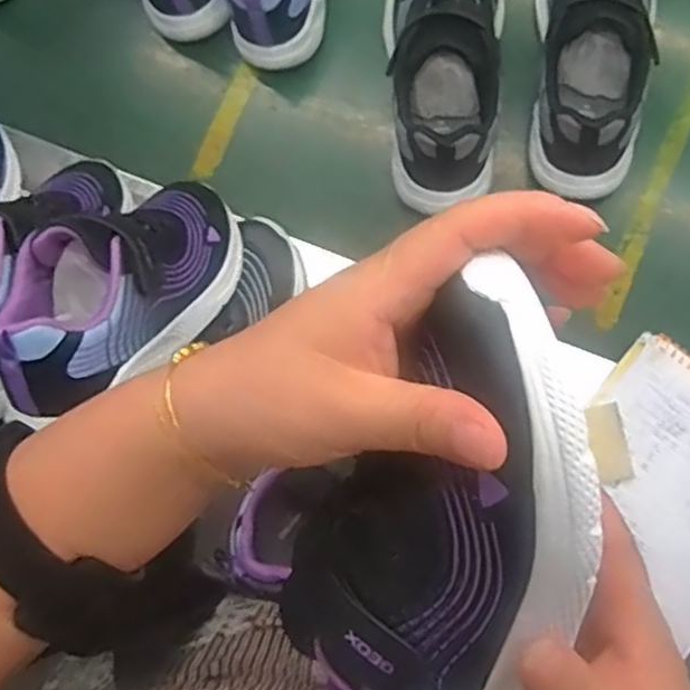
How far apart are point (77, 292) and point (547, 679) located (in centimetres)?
34.2

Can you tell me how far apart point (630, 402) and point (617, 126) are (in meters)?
0.20

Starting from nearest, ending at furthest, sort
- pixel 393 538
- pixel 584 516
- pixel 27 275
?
1. pixel 584 516
2. pixel 393 538
3. pixel 27 275

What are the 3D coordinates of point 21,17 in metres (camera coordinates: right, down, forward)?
(-0.286, -0.293, 0.706)

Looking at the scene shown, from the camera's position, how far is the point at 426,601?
248 mm

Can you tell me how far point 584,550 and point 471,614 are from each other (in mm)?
47

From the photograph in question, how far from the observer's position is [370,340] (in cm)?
22.9

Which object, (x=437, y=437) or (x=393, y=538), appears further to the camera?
(x=393, y=538)

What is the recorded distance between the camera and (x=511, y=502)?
0.22m

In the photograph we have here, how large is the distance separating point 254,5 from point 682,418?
43.6cm

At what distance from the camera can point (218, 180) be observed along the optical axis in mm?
641

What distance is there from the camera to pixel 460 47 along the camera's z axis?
53.2cm

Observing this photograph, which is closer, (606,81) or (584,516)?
(584,516)

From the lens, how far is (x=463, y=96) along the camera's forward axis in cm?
55.9

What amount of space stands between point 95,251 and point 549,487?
29.8 centimetres

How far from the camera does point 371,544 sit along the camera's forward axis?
0.826ft

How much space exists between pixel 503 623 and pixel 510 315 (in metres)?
0.10

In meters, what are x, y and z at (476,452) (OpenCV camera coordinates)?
(0.036, 0.029, 0.206)

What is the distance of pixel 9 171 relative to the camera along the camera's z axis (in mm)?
574

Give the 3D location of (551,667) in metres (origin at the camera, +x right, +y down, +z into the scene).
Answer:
(0.066, 0.101, 0.239)

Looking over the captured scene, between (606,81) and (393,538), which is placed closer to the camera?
(393,538)

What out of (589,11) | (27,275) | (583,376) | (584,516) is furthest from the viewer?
(583,376)

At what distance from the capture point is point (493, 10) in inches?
23.21
